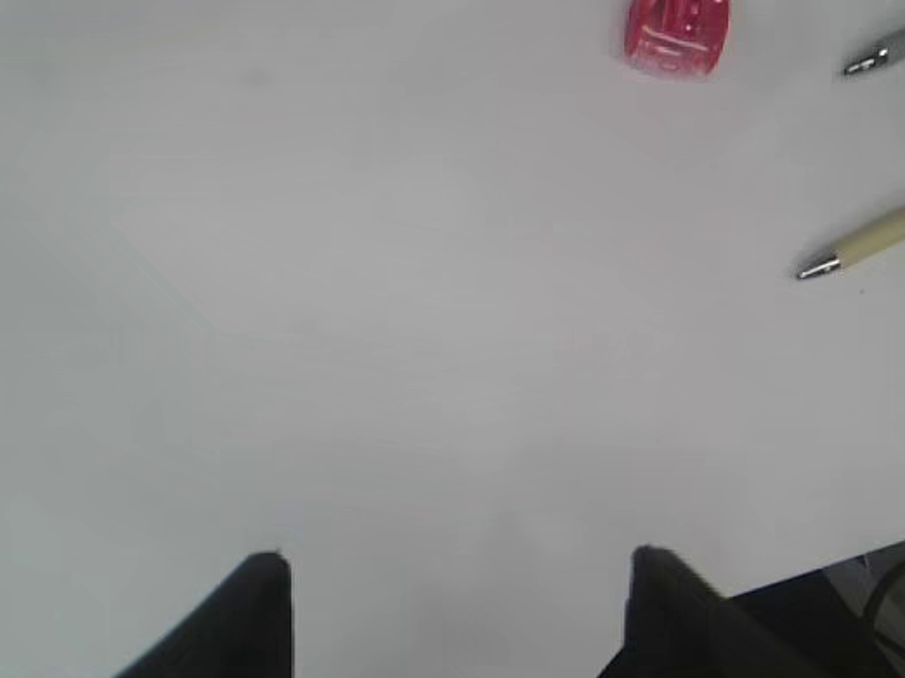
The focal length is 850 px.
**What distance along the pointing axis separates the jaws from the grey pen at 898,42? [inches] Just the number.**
10.8

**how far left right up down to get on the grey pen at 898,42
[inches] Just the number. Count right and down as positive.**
[+7.1, -3.1]

